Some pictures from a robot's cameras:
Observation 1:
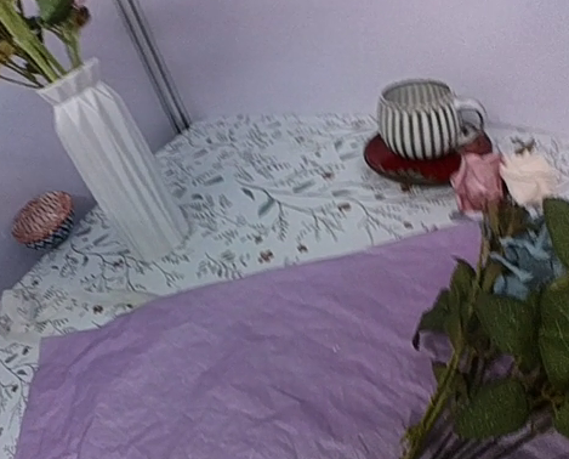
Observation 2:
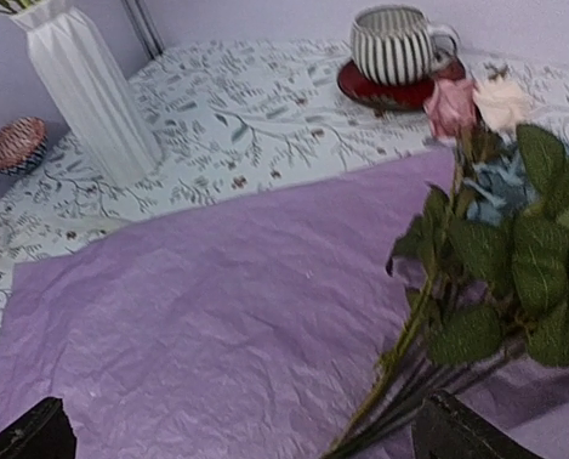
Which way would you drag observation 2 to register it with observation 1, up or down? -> down
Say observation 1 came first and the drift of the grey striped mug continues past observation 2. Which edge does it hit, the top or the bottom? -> the top
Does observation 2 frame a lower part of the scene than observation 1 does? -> yes
